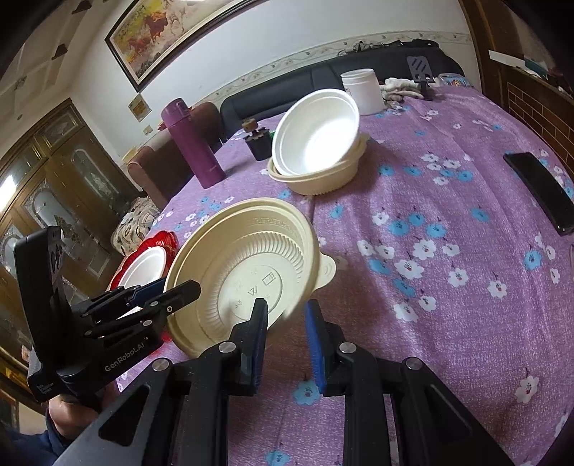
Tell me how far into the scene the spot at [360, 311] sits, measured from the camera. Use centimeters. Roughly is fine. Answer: 18 cm
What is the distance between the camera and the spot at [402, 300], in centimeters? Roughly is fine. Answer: 15 cm
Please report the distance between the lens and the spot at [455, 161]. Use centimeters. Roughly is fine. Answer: 23 cm
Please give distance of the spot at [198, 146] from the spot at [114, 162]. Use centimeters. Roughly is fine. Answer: 335 cm
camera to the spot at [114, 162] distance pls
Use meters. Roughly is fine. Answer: 2.48 m
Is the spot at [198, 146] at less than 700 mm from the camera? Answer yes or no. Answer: yes
